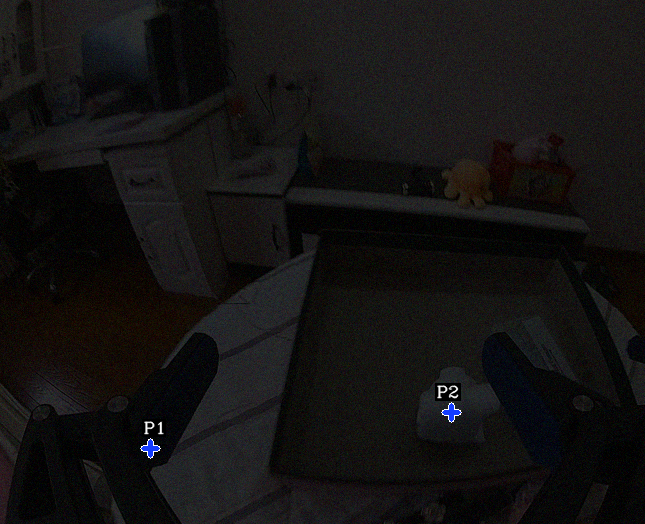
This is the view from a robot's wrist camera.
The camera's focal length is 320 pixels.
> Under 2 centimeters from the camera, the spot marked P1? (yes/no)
No.
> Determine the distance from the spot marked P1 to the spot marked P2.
18.2 centimeters.
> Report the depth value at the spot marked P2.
18.1 centimeters.
